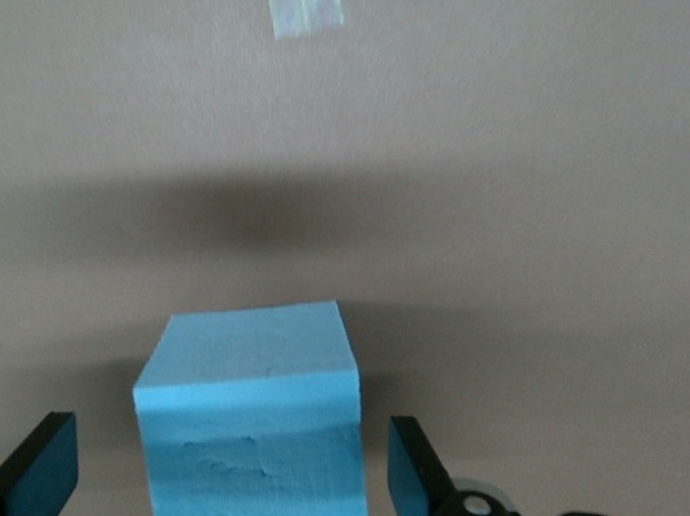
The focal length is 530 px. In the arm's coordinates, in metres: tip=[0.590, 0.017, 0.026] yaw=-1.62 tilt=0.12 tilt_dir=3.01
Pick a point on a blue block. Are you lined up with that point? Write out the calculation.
Blue block: at (250, 440)
Going straight down, the gripper lands at: (234, 425)
Error right in the image ≈ 0.006 m
Error up in the image ≈ 0.010 m (as if seen from straight overhead; perspective puts the point's pixel below the landing spot)
Image right, in the arm's axes = (cos(yaw), sin(yaw)) = (cos(-1.62), sin(-1.62)) = (-0.049, -0.999)
Image up, in the arm's axes = (-sin(yaw), cos(yaw)) = (0.999, -0.049)
Move = error right * image right + error up * image up = 0.006 * (-0.049, -0.999) + 0.010 * (0.999, -0.049) = (0.010, -0.006) m
Target = tip + move = (0.590, 0.017) + (0.010, -0.006) = (0.600, 0.011) m
Length of the move = sqrt(0.010^2 + (-0.006)^2) = 0.012 m
Lined up (within 0.02 m)? 0.012 < 0.02, so yes
